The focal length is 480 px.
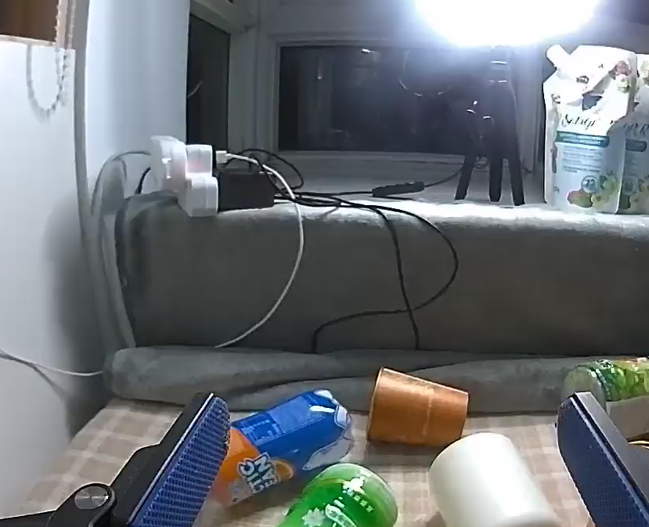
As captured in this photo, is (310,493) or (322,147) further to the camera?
(322,147)

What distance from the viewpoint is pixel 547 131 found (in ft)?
1.903

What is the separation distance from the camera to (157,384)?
0.479m

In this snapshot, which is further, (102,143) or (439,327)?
(102,143)

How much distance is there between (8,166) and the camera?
388mm

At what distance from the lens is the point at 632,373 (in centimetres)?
36.5

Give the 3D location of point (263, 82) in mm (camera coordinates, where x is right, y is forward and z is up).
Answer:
(-165, 1170, 458)

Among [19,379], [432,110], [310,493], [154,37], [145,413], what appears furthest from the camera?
[432,110]

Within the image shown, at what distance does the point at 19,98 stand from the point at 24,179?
0.082m

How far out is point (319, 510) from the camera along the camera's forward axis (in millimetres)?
273

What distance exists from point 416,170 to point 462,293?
793mm

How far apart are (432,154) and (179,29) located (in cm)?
74.3

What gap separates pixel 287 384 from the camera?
0.486 metres

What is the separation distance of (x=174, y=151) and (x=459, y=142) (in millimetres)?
918

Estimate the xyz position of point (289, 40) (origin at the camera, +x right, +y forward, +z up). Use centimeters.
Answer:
(-10.4, 114.8, 56.9)

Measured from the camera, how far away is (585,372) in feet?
1.249

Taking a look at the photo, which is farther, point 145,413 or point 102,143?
point 102,143

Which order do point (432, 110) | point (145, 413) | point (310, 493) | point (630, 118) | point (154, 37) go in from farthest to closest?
point (432, 110)
point (154, 37)
point (630, 118)
point (145, 413)
point (310, 493)

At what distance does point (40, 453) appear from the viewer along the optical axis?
42.5cm

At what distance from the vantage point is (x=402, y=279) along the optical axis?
476 mm

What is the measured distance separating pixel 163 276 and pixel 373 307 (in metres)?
0.234

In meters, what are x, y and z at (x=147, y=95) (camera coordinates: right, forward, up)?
(-0.263, 0.642, 0.240)

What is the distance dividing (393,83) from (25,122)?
0.979m
